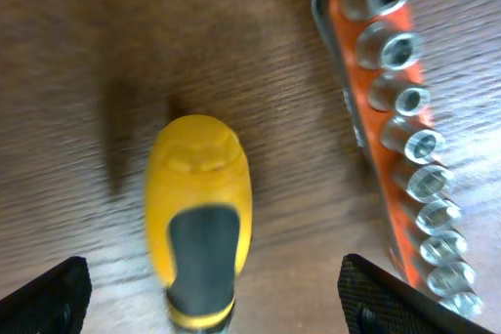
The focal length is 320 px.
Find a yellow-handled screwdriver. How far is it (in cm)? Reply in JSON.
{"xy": [199, 196], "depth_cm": 7.3}
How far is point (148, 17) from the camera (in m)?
0.082
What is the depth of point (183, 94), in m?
0.092
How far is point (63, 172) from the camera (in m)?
0.103
